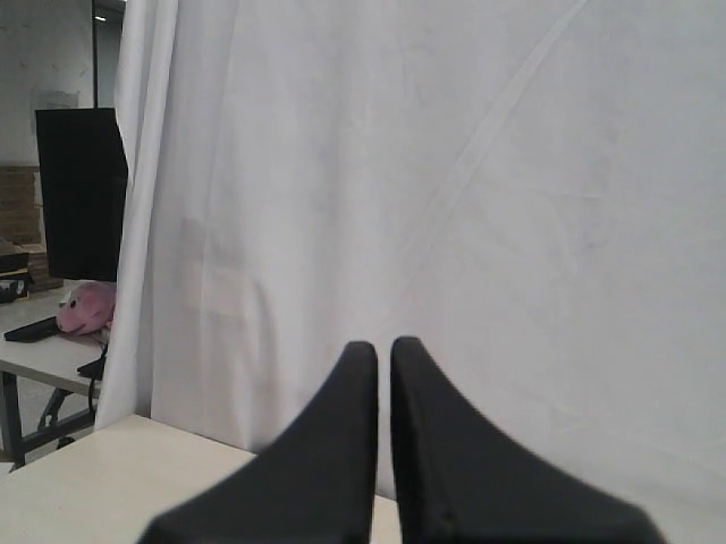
> Tell me the distance from the viewpoint to point (545, 160). [centimetres]
It's roughly 65.5 centimeters from the lens.
> is point (52, 470) nearer to camera compared to point (361, 447)
Answer yes or no.
no
> What's the 3D distance point (174, 257) to point (545, 160) in centimetres?
I get 56.7 centimeters.
> Can you tell if point (530, 319) is closer to the camera than point (160, 280)? Answer yes or no.
yes
> What distance separates point (174, 257) from the camera in centimetres?
87.9 centimeters.
> How far is it from point (361, 447) over to point (229, 93) in centimetres?
~78.2 centimeters
> How far is point (229, 93) from where the picture was taken in centimetres?
Close to 79.2 centimeters.
